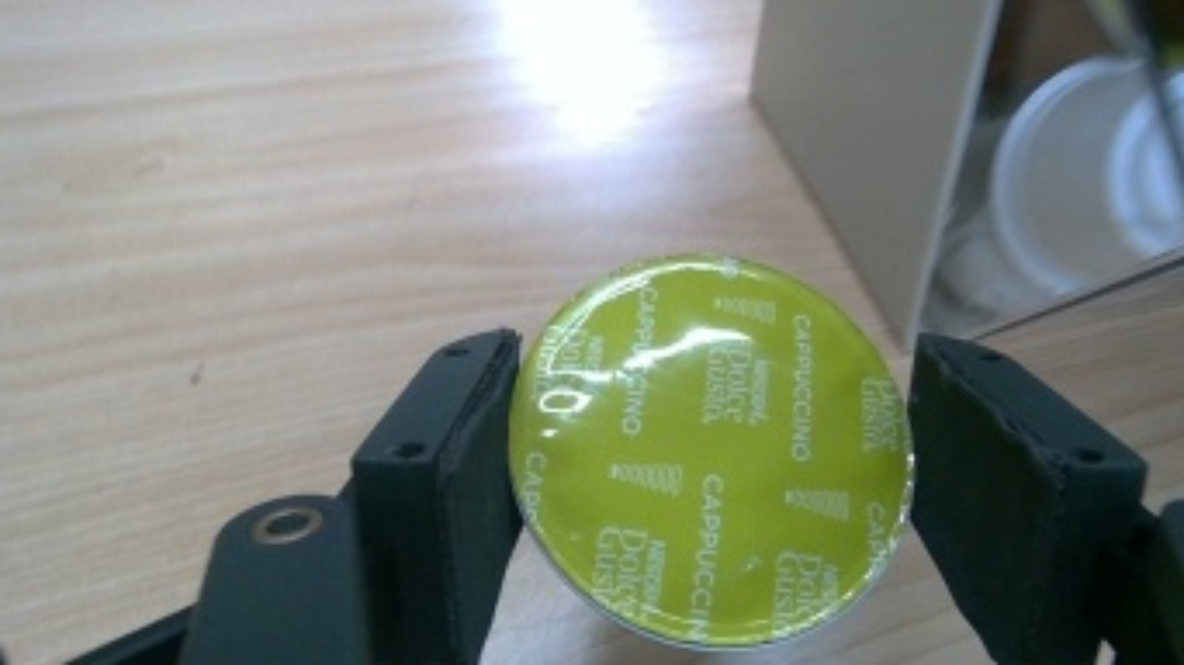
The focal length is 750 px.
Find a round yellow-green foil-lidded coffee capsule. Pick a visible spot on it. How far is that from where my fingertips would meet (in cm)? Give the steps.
Where the fingertips would meet: at (701, 369), depth ~ 10.8 cm
Round yellow-green foil-lidded coffee capsule: at (711, 451), depth ~ 8.6 cm
Forward = object depth - fingertip depth = 8.6 - 10.8 = -2.2 cm
Right of the fingertips ~ 0.0 cm
Down from the fingertips ~ 1.0 cm
Distance = sqrt(forward**2 + right**2 + down**2) = sqrt((-2.2)**2 + 0.0**2 + 1.0**2) = 2.4 cm
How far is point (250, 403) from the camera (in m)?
0.183
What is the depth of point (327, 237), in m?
0.217
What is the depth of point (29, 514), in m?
0.163
